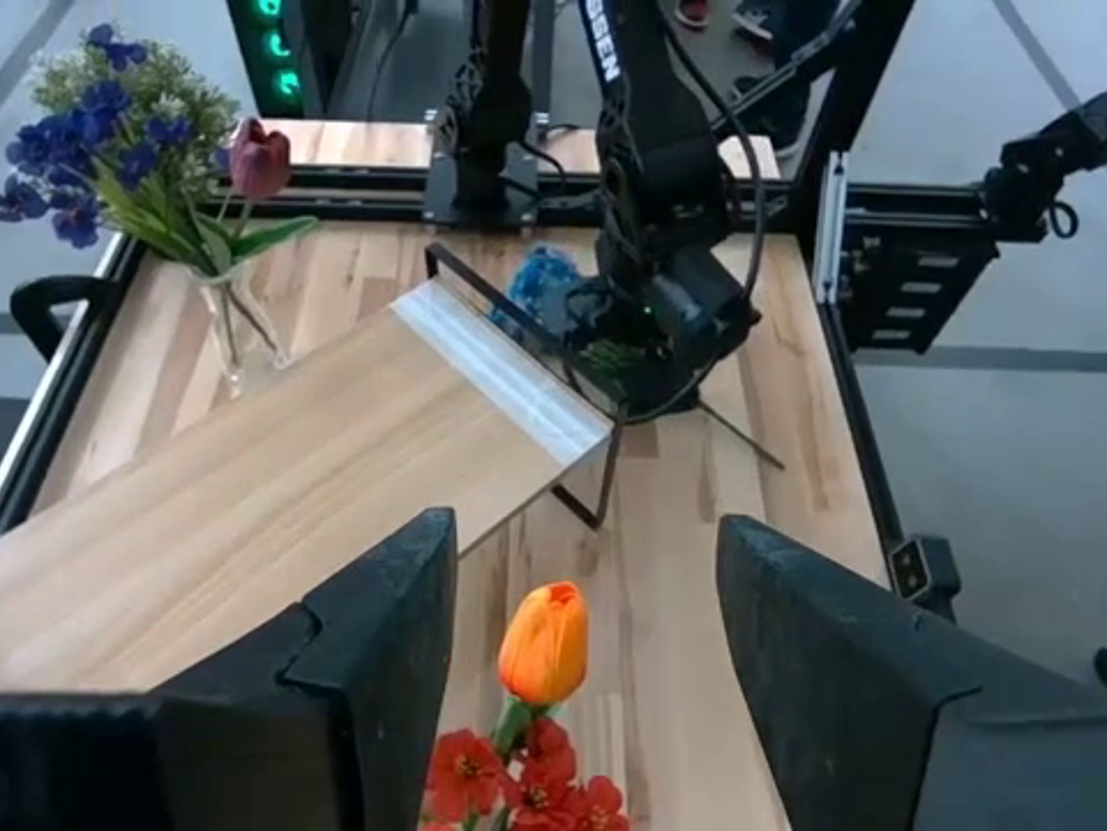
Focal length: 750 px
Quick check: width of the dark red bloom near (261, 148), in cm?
around 3 centimeters
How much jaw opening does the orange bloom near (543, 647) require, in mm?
around 31 millimeters
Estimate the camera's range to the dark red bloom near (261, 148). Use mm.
around 433 millimeters
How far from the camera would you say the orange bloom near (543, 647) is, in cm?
around 27 centimeters
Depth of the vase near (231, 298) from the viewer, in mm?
around 614 millimeters
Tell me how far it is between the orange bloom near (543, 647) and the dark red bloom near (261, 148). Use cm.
around 33 centimeters
